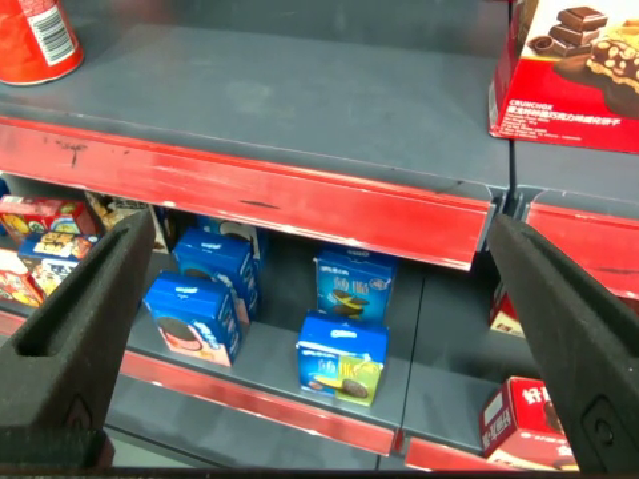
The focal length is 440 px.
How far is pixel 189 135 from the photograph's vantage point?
27.4 centimetres

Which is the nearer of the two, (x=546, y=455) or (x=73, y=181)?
(x=73, y=181)

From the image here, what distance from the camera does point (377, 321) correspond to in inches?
23.46

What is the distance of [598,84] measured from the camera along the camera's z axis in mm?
225

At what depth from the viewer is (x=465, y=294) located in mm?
674

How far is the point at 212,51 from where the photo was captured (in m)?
0.345

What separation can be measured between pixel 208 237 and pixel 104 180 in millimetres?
300

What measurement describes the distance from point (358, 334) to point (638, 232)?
0.319 m

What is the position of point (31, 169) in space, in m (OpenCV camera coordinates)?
(-0.212, -0.051, 0.306)

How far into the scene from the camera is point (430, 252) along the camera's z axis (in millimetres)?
258

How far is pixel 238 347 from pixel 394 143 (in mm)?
425

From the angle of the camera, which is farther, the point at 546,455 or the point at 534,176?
the point at 546,455

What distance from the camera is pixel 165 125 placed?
0.921 feet

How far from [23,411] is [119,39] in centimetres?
38.3

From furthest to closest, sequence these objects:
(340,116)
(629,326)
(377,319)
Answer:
(377,319), (340,116), (629,326)

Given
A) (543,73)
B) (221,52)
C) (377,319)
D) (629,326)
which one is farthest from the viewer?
(377,319)

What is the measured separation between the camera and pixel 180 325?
0.528m

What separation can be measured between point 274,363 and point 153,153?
39.3 centimetres

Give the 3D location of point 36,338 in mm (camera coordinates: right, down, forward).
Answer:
(-52, 18, 76)

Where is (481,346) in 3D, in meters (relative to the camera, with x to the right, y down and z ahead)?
(0.225, 0.151, 0.622)

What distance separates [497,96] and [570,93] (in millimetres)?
42

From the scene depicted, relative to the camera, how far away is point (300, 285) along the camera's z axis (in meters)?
0.668

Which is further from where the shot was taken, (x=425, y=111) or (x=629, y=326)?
(x=425, y=111)
